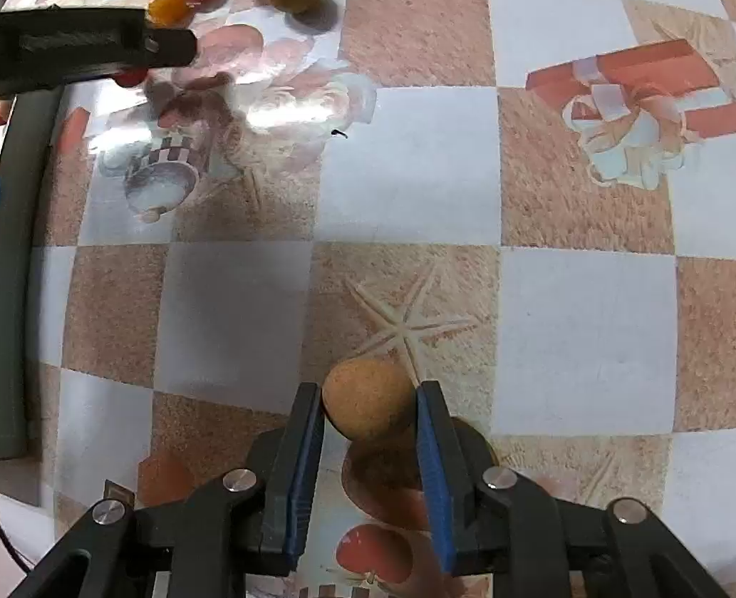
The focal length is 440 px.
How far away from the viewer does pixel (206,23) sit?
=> 19.0 cm
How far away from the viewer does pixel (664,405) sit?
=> 12.2 cm
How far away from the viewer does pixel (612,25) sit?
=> 14.3 cm
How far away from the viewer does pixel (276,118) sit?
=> 16.9 cm
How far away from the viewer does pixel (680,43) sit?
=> 13.4 cm
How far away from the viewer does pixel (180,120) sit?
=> 18.1 cm
